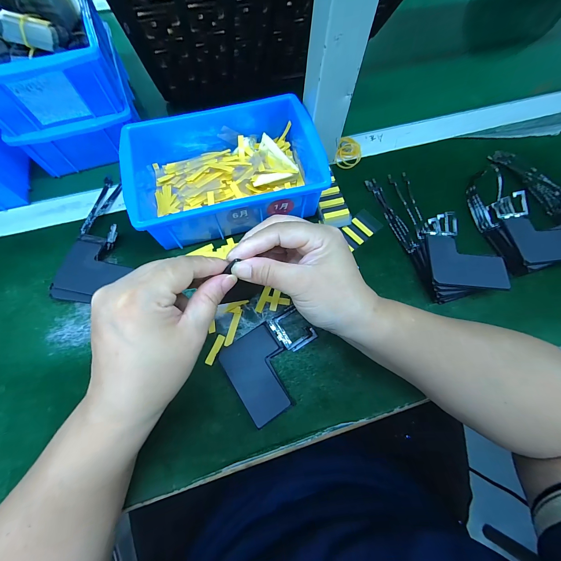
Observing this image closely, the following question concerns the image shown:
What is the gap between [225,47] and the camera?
31.3cm

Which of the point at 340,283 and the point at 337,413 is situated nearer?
the point at 340,283

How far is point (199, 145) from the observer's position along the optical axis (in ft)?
1.08

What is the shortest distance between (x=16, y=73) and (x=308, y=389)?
1.298ft

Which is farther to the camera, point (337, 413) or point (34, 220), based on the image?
point (34, 220)

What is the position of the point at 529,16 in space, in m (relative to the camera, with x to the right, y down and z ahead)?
(1.005, -1.067, 1.066)

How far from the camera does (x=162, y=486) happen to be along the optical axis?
8.59 inches

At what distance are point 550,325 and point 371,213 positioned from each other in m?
0.22

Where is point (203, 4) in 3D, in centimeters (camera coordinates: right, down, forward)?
(-7.2, -25.6, 24.5)

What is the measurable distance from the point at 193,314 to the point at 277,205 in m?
0.16

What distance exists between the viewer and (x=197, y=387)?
0.25 meters

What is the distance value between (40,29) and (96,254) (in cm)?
21.2

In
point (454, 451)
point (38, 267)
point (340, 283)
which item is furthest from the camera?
point (454, 451)

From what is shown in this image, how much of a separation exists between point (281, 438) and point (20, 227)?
1.220 feet

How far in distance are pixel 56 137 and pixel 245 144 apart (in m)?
0.21

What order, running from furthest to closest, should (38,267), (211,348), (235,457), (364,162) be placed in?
(364,162) → (38,267) → (211,348) → (235,457)

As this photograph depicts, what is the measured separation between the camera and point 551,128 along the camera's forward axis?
1.273 ft

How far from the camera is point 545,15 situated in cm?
104.9

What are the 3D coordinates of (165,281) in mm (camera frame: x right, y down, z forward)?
(-67, 1, 154)

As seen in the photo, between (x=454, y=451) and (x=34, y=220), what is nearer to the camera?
(x=34, y=220)

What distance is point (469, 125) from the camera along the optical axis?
15.62 inches

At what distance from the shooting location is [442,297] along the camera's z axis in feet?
0.90

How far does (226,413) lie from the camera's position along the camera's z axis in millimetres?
239
